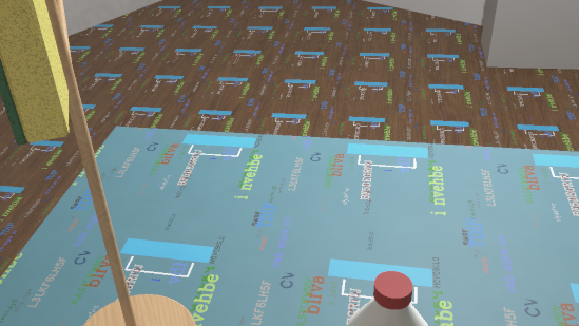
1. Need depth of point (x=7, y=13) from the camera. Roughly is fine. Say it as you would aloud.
thirty-two centimetres
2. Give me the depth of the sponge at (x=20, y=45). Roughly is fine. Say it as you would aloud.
thirty-three centimetres
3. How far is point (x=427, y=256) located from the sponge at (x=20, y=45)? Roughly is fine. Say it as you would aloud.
fifty-nine centimetres
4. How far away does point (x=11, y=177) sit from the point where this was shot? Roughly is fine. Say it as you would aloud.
two hundred thirty-eight centimetres
